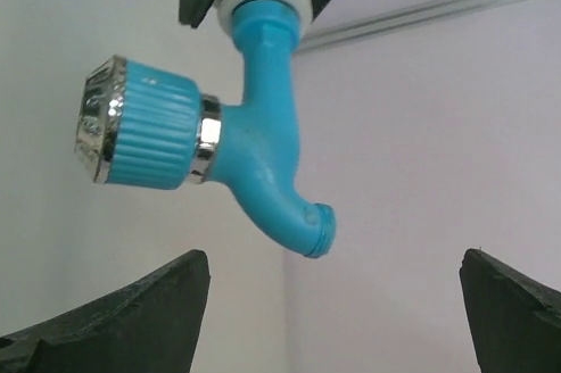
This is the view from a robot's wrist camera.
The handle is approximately 3.7 cm in width.
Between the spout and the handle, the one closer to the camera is the handle.
